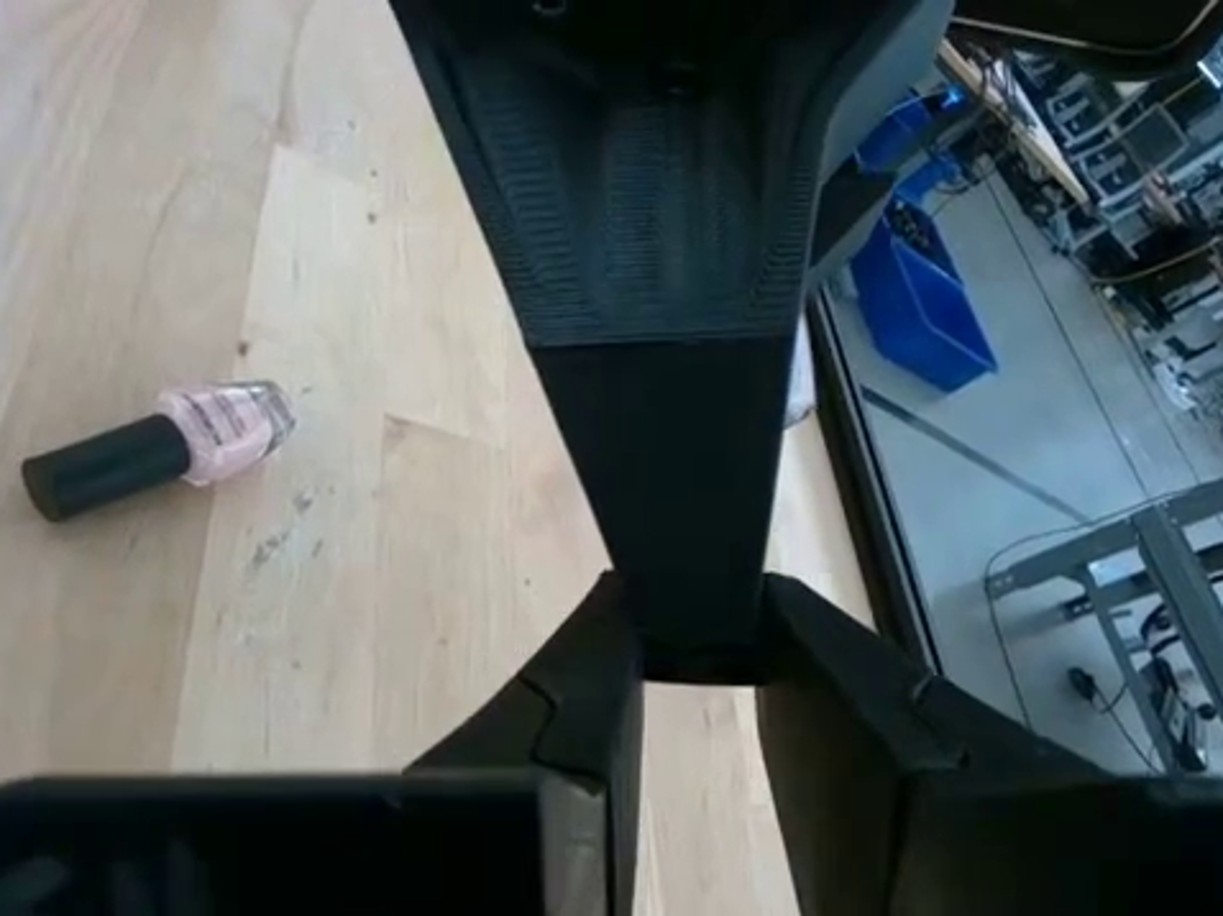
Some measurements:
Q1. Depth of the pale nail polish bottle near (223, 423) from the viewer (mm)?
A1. around 201 mm

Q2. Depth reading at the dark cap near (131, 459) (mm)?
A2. around 186 mm

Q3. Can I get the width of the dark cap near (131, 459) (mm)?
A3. around 15 mm

